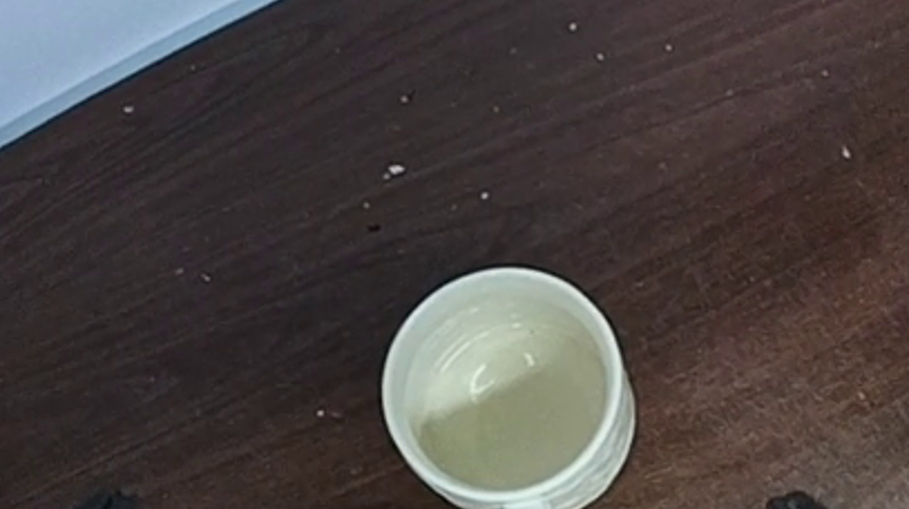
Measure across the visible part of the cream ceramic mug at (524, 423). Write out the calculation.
True size ≈ 8.4 cm
Opposite edges: (441, 493), (618, 346)
Apparent size = √((618 - 441)² + (493 - 346)²) = 230 px
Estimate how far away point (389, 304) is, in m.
0.385
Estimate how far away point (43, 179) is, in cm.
48.9
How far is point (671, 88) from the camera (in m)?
0.413
